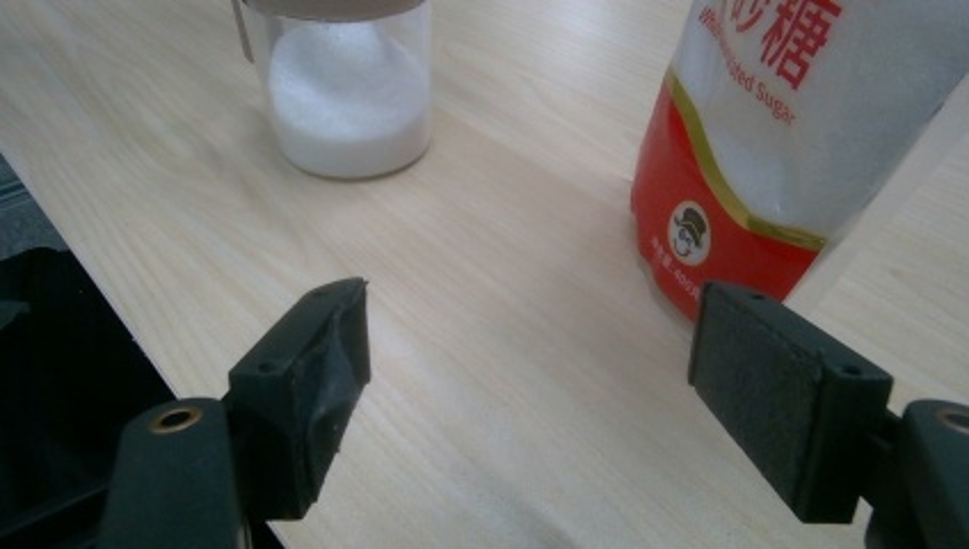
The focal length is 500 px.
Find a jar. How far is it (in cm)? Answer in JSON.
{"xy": [346, 97], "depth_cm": 21.0}
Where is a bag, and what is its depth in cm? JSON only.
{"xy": [757, 149], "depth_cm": 14.3}
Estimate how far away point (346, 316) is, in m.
0.088
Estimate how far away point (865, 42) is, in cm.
10.9
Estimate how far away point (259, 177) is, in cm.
23.8
